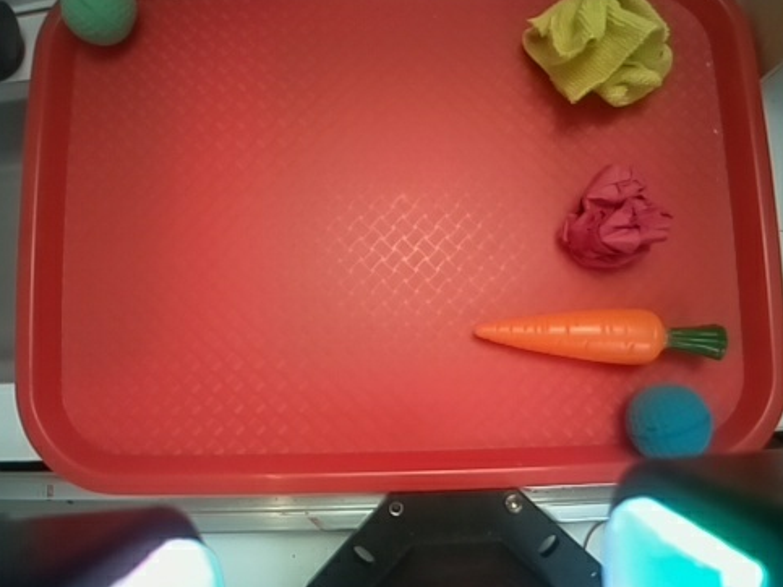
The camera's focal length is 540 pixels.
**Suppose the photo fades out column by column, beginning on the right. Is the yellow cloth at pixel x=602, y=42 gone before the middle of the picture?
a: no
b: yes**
b

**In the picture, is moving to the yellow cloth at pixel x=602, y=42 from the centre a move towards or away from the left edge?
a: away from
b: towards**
a

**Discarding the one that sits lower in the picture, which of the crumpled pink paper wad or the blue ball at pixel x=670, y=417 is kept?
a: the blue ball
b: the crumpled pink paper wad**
b

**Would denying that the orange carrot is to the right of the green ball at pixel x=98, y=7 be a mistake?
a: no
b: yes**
b

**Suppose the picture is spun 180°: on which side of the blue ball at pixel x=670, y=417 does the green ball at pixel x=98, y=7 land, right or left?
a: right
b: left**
a

